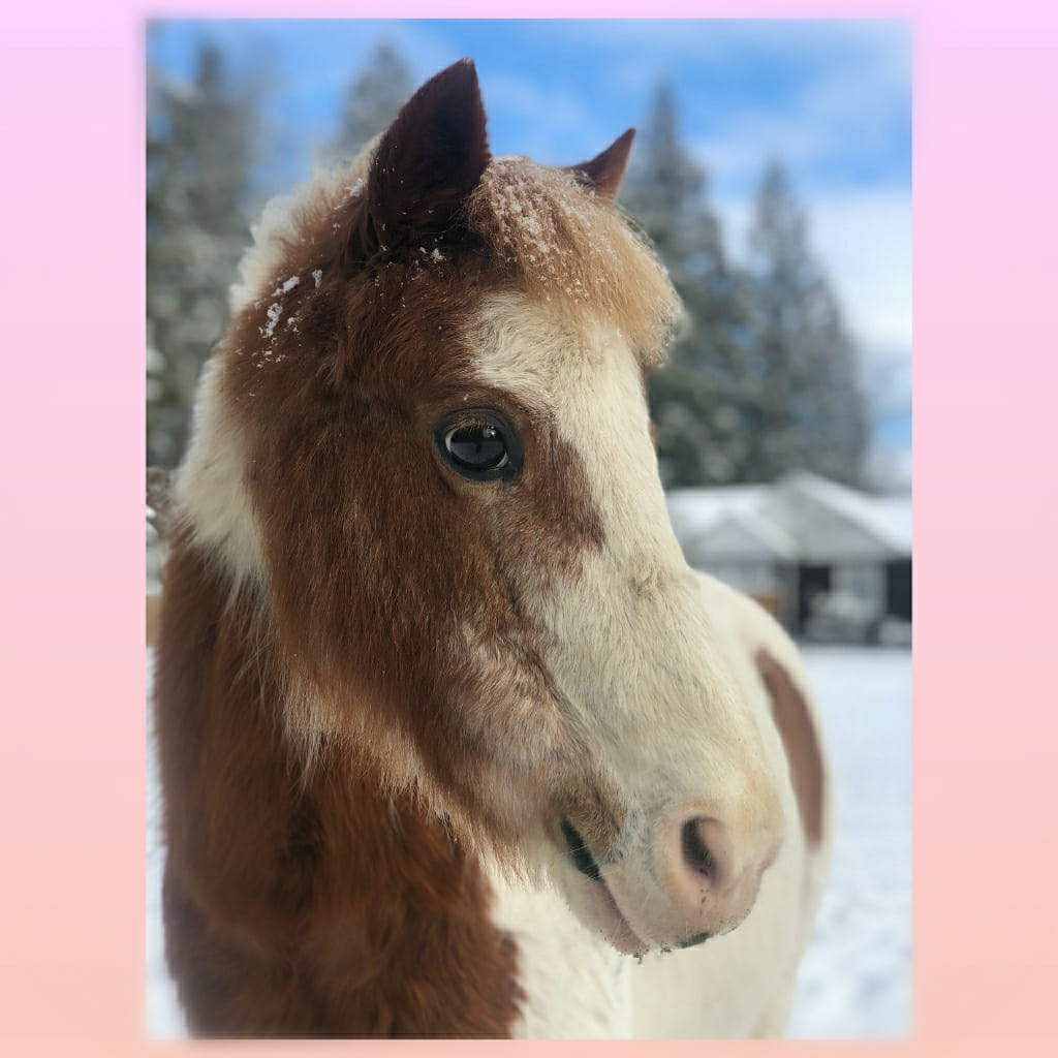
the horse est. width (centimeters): 46.9
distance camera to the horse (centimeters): 108.3
